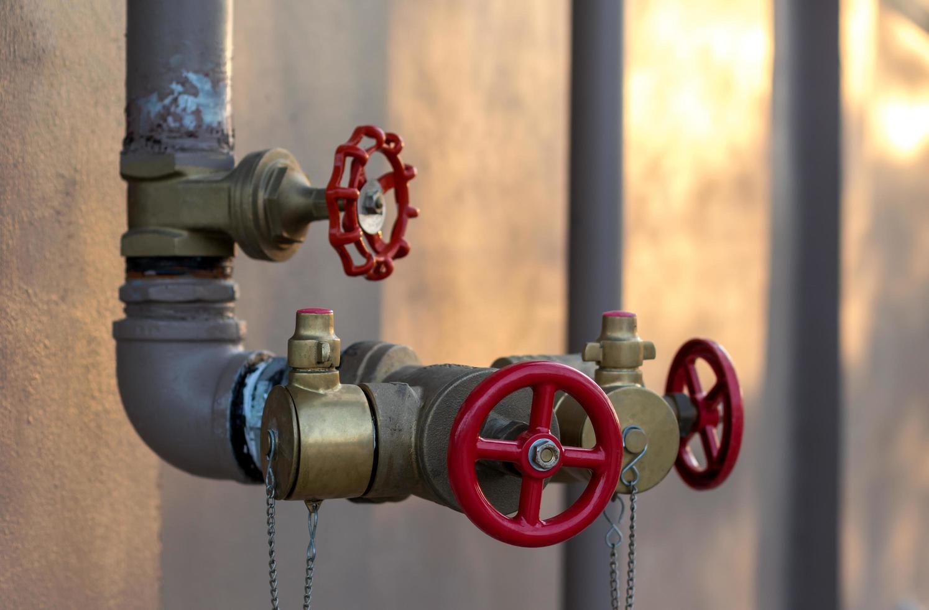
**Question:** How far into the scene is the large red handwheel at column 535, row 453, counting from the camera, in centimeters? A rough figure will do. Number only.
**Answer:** 86

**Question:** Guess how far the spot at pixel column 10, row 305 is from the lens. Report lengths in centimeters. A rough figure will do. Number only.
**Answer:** 112

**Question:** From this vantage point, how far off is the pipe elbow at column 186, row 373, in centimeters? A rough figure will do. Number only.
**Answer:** 106

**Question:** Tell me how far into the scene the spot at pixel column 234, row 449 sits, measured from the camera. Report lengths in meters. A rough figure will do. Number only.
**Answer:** 1.04

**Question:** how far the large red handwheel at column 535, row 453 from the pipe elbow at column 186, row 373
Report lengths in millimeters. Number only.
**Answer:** 313

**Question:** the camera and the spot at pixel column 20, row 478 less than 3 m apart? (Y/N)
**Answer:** Y

